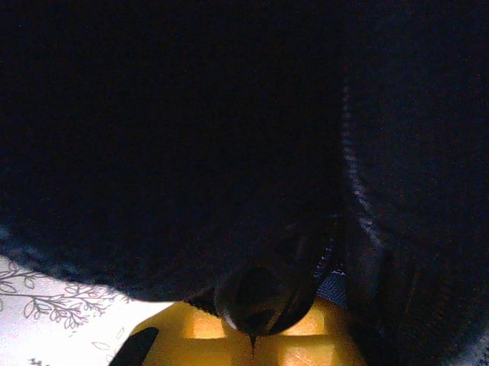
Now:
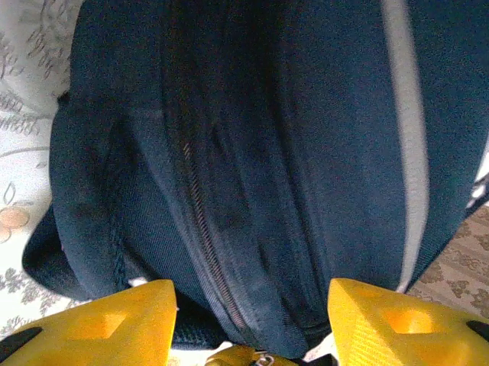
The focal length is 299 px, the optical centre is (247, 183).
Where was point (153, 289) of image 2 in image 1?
on the gripper
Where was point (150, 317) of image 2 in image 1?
on the gripper
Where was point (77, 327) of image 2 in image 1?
on the gripper
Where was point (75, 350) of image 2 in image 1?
on the gripper
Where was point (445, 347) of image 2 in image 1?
on the gripper
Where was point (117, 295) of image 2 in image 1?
on the gripper
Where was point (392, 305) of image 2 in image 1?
on the gripper
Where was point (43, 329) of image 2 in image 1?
on the gripper
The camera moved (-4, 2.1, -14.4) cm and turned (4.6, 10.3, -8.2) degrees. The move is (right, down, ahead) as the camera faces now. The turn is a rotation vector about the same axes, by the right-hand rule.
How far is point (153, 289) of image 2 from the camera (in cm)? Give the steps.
In image 1: it moves with the camera, so can't triangulate
Depth: about 8.2 cm
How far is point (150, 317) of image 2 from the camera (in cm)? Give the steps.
In image 1: it moves with the camera, so can't triangulate
Depth: about 7.2 cm
